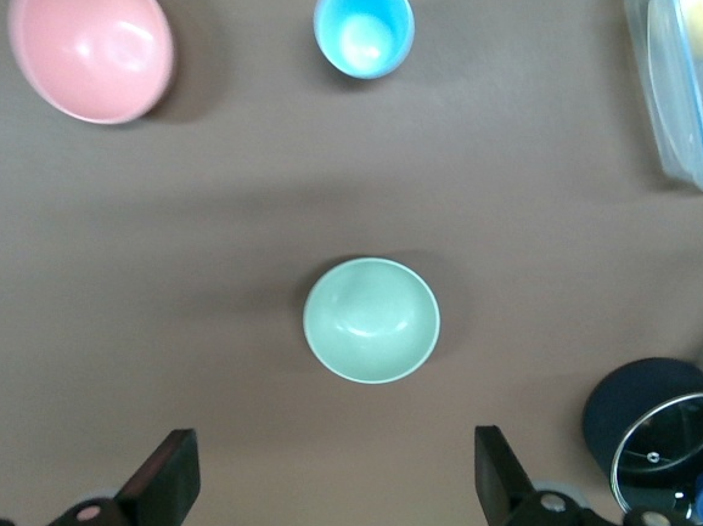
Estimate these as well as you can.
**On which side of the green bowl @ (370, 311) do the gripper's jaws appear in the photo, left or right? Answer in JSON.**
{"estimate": "left"}

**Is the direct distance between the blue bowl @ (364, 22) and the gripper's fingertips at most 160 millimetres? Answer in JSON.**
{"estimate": false}

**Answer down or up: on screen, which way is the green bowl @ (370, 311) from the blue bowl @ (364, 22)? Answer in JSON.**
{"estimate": "down"}

